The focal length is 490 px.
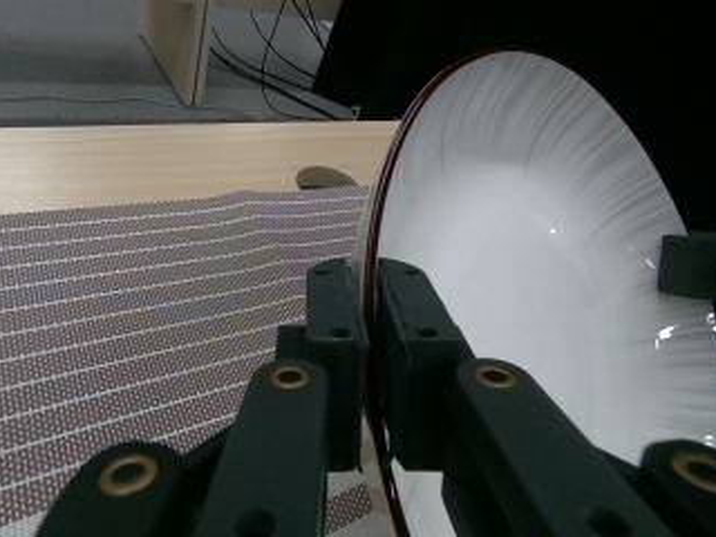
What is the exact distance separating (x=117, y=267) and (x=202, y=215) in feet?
0.20

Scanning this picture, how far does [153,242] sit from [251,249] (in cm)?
5.4

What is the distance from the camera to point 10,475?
0.16 metres

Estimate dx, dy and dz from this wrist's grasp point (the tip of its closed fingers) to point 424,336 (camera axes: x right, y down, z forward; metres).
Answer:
(0.008, 0.005, -0.034)

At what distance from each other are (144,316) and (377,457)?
170mm

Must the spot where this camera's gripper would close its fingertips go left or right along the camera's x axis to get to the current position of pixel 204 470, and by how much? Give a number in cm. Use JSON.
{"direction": "left", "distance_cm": 2.3}

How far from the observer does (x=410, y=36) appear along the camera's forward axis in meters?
1.29

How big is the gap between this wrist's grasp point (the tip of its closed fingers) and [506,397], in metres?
0.05

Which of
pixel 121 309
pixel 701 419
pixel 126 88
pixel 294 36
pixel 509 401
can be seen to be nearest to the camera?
pixel 509 401

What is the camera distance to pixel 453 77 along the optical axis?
14.7 centimetres

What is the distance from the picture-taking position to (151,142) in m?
0.31

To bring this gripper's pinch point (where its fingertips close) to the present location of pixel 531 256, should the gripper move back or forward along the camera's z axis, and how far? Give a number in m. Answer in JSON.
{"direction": "forward", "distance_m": 0.078}

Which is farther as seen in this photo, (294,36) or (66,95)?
(294,36)

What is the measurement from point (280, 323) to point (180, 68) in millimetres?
1613

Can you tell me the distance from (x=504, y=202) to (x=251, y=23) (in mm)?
2225

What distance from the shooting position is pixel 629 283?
201 mm

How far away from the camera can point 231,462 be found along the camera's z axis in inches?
2.12

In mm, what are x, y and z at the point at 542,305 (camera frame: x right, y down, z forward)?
(69, 14, 187)

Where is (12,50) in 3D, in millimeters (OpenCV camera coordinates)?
(-1146, -724, 1509)

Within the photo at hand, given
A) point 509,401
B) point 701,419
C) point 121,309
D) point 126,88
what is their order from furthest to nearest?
1. point 126,88
2. point 121,309
3. point 701,419
4. point 509,401

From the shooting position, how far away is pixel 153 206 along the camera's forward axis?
0.27m

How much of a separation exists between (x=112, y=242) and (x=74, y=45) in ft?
6.03

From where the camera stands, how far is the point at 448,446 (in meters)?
0.08

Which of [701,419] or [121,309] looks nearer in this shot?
[701,419]

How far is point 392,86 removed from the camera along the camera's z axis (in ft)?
4.49

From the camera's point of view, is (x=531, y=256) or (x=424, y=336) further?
(x=531, y=256)

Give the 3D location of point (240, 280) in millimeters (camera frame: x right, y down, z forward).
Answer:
(-63, 7, 255)
